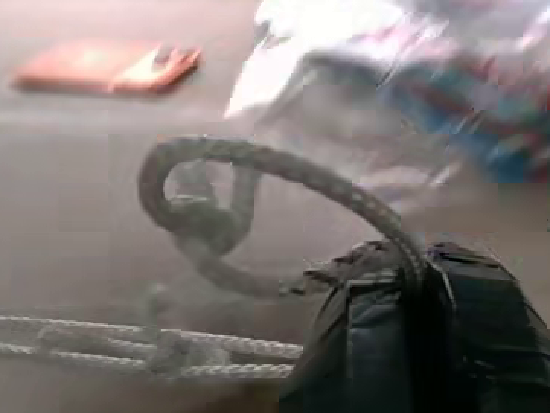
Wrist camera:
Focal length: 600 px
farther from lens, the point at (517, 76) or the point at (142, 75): the point at (142, 75)
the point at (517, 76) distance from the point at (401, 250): 28 centimetres
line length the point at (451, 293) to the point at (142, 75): 43 centimetres
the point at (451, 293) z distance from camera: 7 centimetres
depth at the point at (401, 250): 8 centimetres
